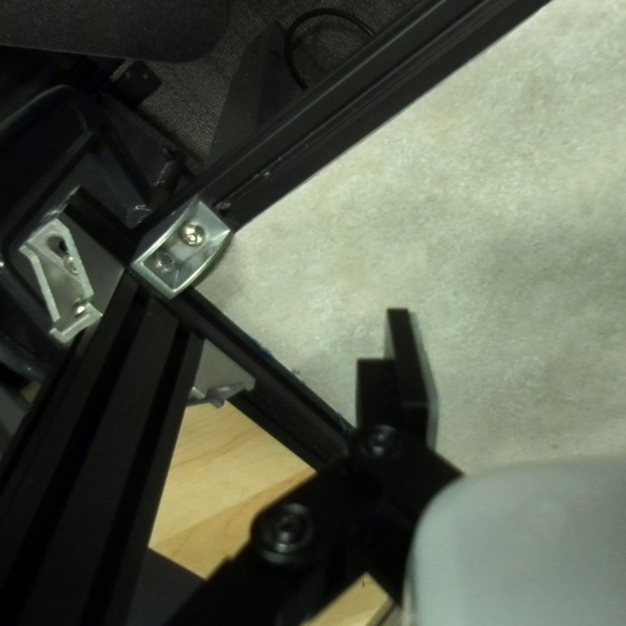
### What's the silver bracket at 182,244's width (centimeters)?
About 2.3 cm

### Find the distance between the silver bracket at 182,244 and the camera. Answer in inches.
About 8.9 in

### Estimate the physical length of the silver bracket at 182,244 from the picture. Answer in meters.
About 0.035 m

